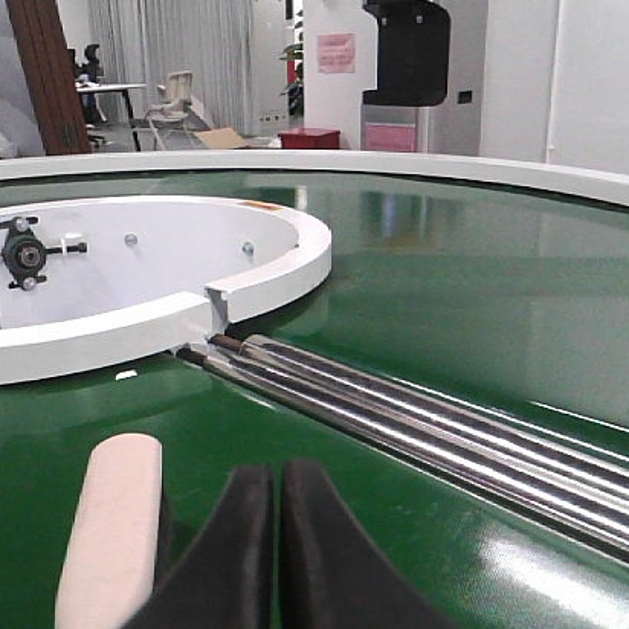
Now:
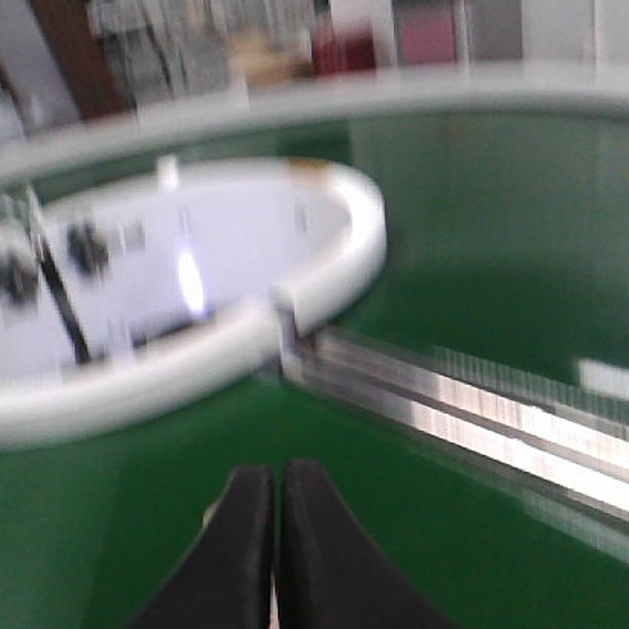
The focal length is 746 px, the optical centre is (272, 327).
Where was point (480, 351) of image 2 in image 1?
[410, 360]
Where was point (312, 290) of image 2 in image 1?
[249, 291]
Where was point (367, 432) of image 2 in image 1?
[284, 412]
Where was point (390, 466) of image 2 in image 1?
[303, 441]
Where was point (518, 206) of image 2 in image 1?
[461, 256]
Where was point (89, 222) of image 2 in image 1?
[32, 221]
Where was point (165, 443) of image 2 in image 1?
[67, 401]
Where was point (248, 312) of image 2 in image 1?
[179, 293]
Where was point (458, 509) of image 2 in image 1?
[369, 482]
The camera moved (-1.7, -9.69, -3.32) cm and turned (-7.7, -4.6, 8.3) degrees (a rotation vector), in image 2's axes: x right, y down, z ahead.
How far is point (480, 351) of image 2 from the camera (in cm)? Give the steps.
Same point in image 1: (410, 360)
Lens distortion: small
With the camera's turn undone = (410, 360) rotated by (7.7, 4.6, -8.3) degrees = (470, 234)
Parallax in y = 234 - 351 = -117 px
Pixels from centre = 234 - 327 = -93 px
Depth = (focal length * move down - pixels from centre * move ahead) / parallax = (746 * (-9.69) - (-93) * (-3.32)) / (-117) = (-7228.74 - 308.76) / (-117) = -7537.5 / (-117) = 64.4 cm
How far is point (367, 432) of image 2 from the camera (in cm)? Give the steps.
Same point in image 1: (284, 412)
Lens distortion: small
With the camera's turn undone = (284, 412) rotated by (7.7, 4.6, -8.3) degrees = (349, 305)
Parallax in y = 305 - 432 = -127 px
Pixels from centre = 305 - 327 = -22 px
Depth = (focal length * move down - pixels from centre * move ahead) / parallax = (746 * (-9.69) - (-22) * (-3.32)) / (-127) = (-7228.74 - 73.04) / (-127) = -7301.78 / (-127) = 57.5 cm
